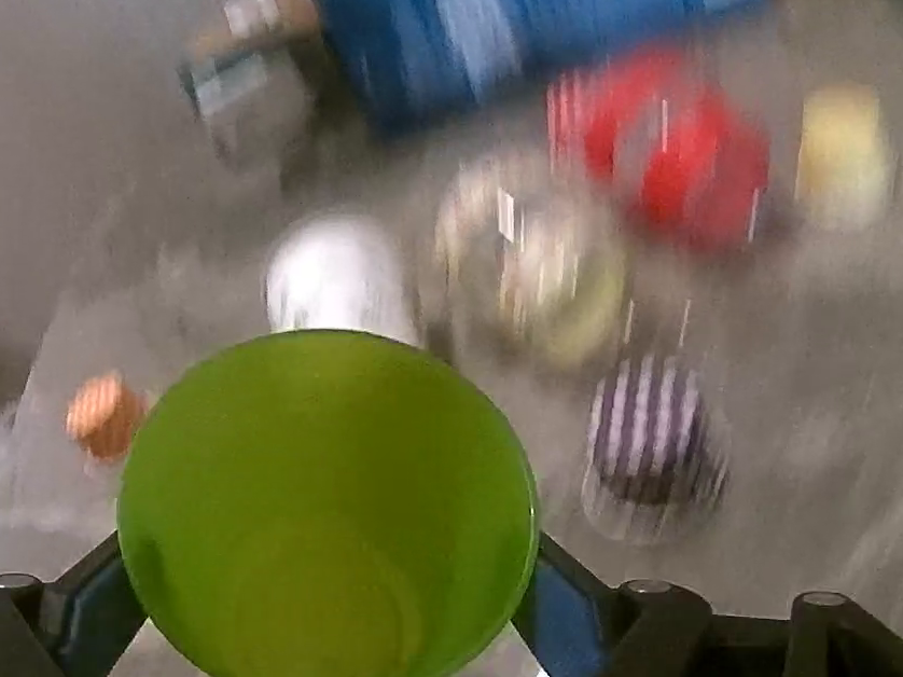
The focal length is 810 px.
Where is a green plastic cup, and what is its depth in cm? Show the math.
Location: (329, 503)
Edge pixels: (188, 657), (464, 381)
Size in the image = sqrt((464 - 188)^2 + (657 - 381)^2) = 390 px
Actual size: about 5.7 cm
Depth = focal length * actual size / size in the image = 810 * 5.7 / 390 = 11.8 cm
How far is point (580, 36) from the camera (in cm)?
48.6
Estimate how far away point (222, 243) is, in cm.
54.2
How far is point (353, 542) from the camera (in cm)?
10.9
